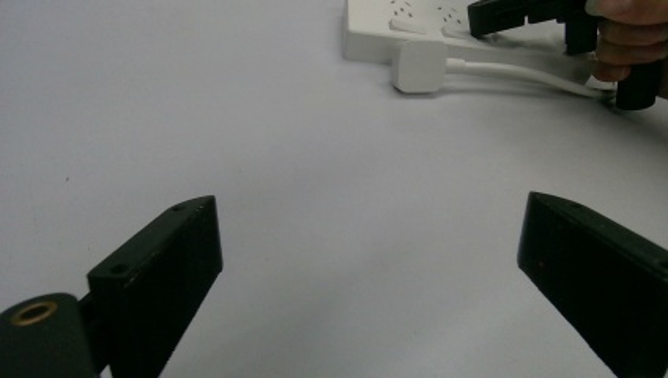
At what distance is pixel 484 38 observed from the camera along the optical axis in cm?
28.2

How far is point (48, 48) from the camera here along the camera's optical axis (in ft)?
0.802

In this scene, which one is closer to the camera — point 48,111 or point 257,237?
point 257,237

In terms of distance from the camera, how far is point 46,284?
141 millimetres

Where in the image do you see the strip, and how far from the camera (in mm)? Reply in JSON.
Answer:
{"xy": [378, 37], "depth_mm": 267}

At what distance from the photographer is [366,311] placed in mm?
150

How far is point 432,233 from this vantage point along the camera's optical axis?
0.180 metres

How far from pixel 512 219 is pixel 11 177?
267mm

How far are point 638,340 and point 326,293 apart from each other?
110mm

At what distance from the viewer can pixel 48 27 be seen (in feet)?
0.855

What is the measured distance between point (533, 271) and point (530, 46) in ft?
0.869

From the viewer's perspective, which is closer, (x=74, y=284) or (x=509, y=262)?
(x=74, y=284)

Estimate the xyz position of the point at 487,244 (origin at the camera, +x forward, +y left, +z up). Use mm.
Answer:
(180, -81, -29)

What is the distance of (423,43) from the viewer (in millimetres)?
239

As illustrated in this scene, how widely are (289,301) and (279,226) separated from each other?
0.130 feet

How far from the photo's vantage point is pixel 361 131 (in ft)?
0.744

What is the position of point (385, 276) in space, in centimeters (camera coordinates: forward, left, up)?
(16.2, -2.4, -4.1)
